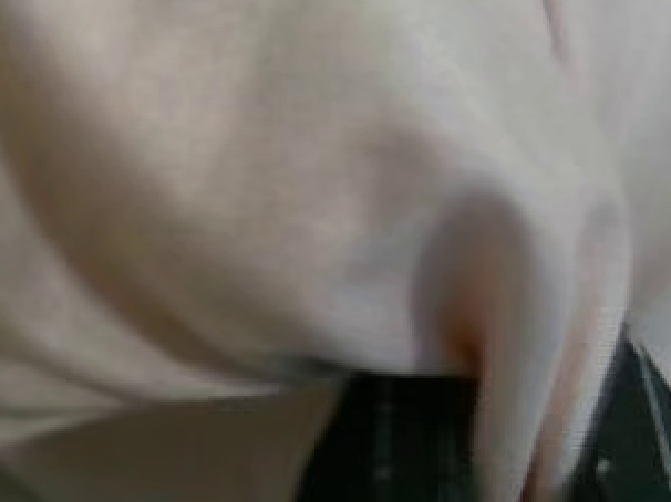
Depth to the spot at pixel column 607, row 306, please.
Somewhere near 7.4 centimeters.
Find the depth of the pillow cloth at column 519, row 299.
Estimated at 6.8 centimeters.
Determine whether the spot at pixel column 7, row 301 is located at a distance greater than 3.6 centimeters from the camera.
Yes.
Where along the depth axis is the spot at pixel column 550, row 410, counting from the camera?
Approximately 7.4 centimeters.
